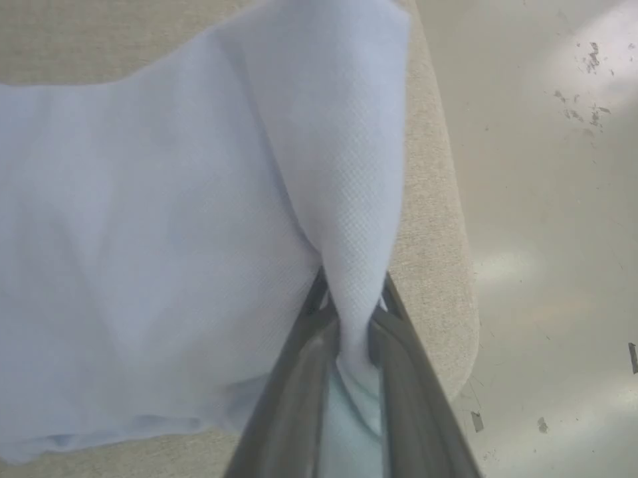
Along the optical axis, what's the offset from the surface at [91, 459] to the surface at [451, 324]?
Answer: 72 mm
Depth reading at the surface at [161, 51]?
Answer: 188 mm
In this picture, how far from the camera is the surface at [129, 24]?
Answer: 187 mm
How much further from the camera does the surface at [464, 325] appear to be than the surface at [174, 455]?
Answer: 70 mm
